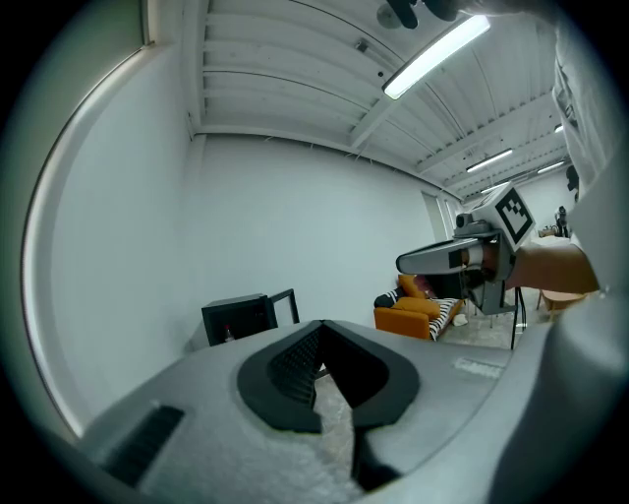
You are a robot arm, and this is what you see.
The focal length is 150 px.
Input: Pixel x=369, y=340 is how far from the camera? A rough figure will do.
Output: 8 cm.
Input: distance camera pixel x=322, y=216
A rough figure will do.
Output: 104 cm.
Input: How far are pixel x=333, y=215 and pixel x=369, y=340 from each other? A rough figure will do.
Output: 106 cm.
Input: Pixel x=306, y=149 and pixel x=429, y=267: distance? A rough figure will do.
Output: 120 cm.
Input: Work out whether pixel x=429, y=267 or pixel x=306, y=149 is the more distant one.
Output: Pixel x=306, y=149.
Input: Please determine whether pixel x=333, y=215 is closer to the camera than pixel x=410, y=212.
Output: Yes.
